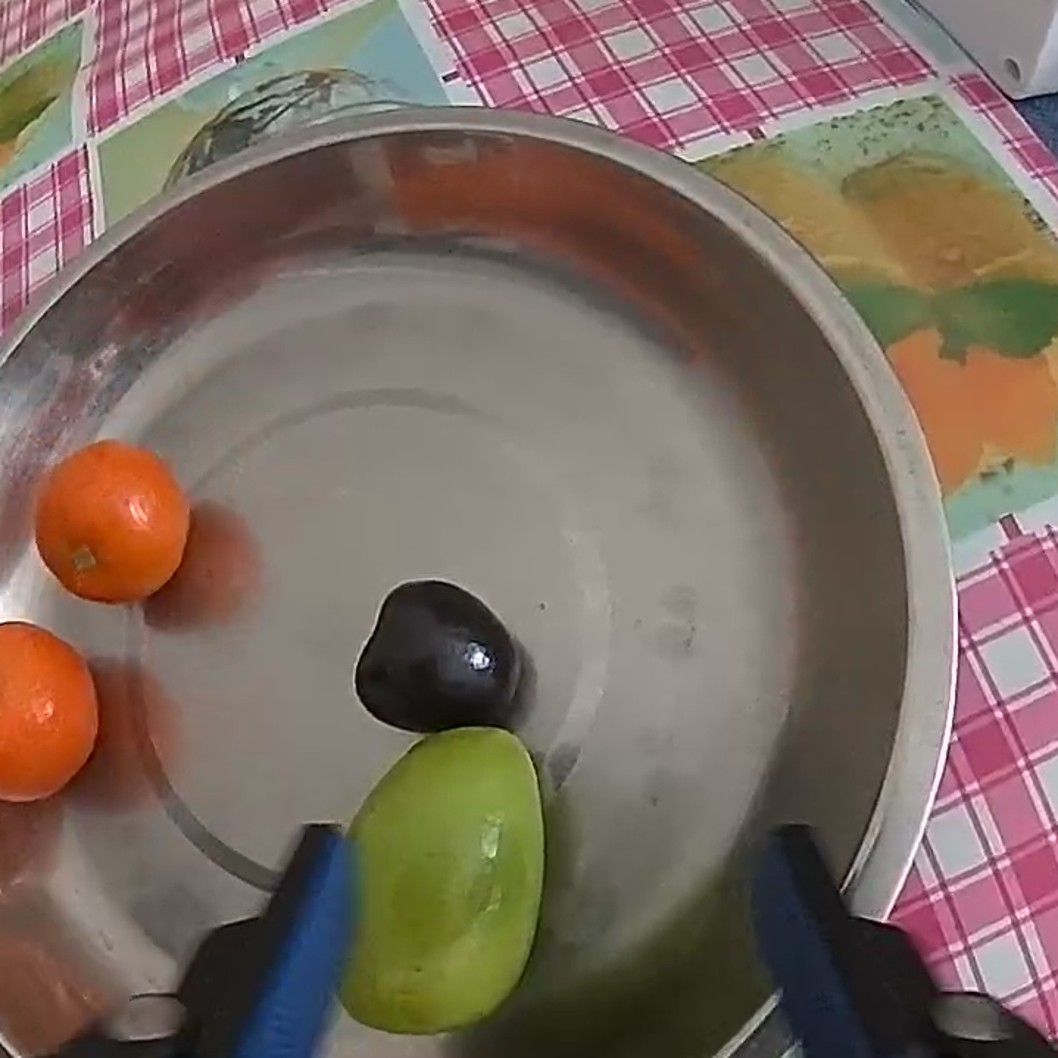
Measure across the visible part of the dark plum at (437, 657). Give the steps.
Actual size ≈ 3.1 cm
Endpoints: (359, 657), (526, 657)
Size in pixels = 526 − 359 = 167 px
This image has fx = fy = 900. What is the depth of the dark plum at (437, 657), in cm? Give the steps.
Distance from the camera = focal length × actual size ÷ size in pixels = 900 × 3.1 ÷ 167 = 16.7 cm
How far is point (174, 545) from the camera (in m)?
0.19
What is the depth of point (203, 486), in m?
0.21
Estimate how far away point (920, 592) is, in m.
0.14
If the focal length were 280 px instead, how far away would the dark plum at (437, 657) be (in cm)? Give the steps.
Distance from the camera = focal length × actual size ÷ size in pixels = 280 × 3.1 ÷ 167 = 5.2 cm
